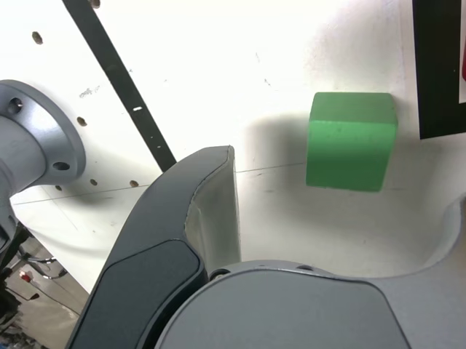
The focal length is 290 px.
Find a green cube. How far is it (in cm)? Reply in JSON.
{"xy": [351, 142], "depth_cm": 13.6}
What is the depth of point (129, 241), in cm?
7.7
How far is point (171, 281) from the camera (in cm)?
6.5
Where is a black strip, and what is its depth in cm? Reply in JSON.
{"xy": [119, 81], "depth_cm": 20.6}
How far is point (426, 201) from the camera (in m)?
0.19
